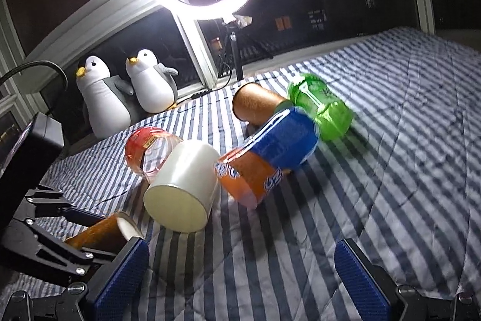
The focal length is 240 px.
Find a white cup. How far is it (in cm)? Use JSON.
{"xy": [178, 200], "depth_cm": 23.5}
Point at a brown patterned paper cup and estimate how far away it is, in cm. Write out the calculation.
Location: (255, 104)
Opposite edges: (250, 122), (266, 88)
Size in the image = √((266 - 250)² + (122 - 88)²) = 38 px
Physical size ≈ 6.0 cm
Distance from the camera = focal length × physical size / size in the image = 240 × 6.0 / 38 = 37.9 cm
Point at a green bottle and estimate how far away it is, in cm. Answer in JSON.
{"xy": [308, 92], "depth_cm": 31.7}
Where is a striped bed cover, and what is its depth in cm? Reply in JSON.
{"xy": [242, 312], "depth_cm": 17.5}
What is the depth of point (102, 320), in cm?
6.3
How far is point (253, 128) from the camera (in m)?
0.406
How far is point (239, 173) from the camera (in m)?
0.227
